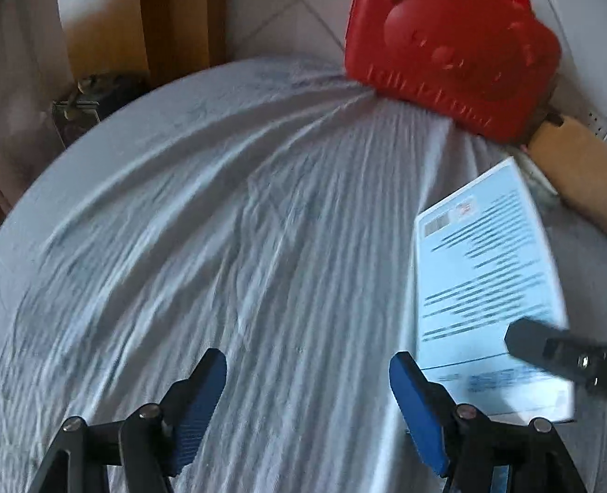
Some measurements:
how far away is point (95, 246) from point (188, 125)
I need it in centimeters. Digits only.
16.5
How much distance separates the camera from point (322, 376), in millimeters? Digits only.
150
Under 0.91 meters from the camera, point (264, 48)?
yes
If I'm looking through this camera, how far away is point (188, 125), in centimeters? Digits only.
27.5
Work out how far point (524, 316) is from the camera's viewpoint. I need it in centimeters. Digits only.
10.5
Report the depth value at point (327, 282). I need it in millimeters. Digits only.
185
